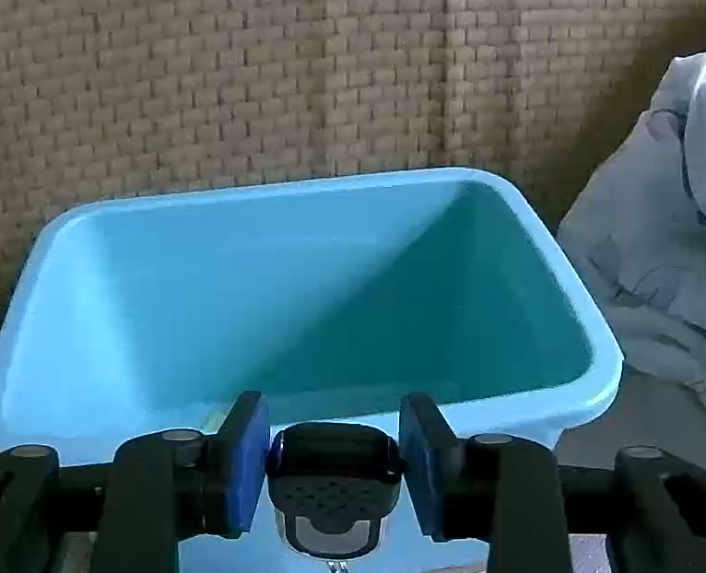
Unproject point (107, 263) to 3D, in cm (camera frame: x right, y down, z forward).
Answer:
(-13.9, -1.2, 37.3)

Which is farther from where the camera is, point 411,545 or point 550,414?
point 411,545

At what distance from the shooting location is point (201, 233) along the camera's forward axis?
375mm

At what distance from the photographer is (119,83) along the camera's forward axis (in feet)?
1.350

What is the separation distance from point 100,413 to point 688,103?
385 millimetres

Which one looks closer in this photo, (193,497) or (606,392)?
(193,497)

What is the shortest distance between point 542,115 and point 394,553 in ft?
1.065

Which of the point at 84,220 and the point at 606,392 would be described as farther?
the point at 84,220

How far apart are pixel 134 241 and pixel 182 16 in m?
0.150

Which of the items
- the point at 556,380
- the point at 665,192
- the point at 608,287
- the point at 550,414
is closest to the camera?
the point at 550,414

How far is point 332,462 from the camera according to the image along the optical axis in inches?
5.07

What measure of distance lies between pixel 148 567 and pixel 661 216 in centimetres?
40.3

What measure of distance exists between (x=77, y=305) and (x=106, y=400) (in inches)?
2.47

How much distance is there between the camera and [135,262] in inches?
14.86

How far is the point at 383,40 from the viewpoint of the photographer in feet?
1.449

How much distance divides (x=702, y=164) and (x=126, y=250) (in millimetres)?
333

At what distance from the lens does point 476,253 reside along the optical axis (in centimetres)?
39.8

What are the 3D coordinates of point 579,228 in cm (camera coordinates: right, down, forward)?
(15.0, -3.7, 44.0)

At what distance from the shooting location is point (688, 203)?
392mm

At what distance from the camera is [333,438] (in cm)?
13.1

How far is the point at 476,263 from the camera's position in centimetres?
40.0

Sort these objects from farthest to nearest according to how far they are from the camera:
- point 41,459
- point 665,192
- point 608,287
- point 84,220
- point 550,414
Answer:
1. point 608,287
2. point 665,192
3. point 84,220
4. point 550,414
5. point 41,459

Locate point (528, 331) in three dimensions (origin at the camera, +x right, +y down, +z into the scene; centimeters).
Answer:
(8.8, 2.3, 33.9)
